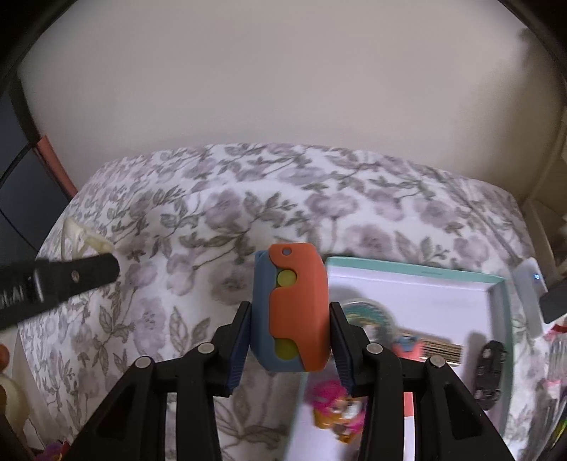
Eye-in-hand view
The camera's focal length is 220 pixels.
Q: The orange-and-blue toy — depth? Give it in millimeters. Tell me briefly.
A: Measured from the camera, the orange-and-blue toy is 102 mm away.
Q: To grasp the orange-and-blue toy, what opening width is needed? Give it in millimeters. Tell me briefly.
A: Edge to edge, the orange-and-blue toy spans 39 mm.
